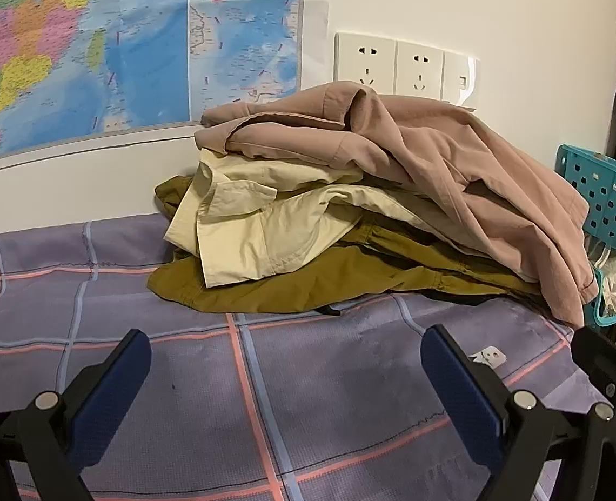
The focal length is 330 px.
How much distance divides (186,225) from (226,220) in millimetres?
41

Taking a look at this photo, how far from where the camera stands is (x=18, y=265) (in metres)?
0.32

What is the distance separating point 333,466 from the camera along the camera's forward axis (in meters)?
0.19

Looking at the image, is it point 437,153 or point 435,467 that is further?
point 437,153

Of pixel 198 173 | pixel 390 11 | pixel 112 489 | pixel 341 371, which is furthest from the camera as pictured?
pixel 390 11

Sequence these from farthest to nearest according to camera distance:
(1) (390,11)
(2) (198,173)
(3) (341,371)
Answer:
(1) (390,11) > (2) (198,173) > (3) (341,371)

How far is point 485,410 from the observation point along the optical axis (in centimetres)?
6.8

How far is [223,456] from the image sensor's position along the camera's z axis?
0.19 meters

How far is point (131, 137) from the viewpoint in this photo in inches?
13.61

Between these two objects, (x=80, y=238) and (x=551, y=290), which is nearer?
(x=551, y=290)

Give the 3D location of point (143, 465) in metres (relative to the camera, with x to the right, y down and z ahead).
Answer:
(-0.105, 0.145, 0.167)

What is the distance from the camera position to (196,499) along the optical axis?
156 mm

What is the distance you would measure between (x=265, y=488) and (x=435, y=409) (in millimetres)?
133

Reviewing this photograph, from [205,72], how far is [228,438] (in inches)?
14.76

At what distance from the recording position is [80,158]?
334 mm

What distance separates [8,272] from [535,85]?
37.81 inches

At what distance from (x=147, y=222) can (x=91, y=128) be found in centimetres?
14.2

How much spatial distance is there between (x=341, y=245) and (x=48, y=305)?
32.9cm

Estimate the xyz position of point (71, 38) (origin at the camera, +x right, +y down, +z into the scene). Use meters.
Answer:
(-0.274, -0.248, 0.255)

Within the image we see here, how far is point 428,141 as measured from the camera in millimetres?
286

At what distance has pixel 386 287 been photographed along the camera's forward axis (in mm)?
312

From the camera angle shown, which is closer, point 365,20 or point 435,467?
point 435,467

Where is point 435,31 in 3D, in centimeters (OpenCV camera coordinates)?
(19.9, -32.3, 39.0)
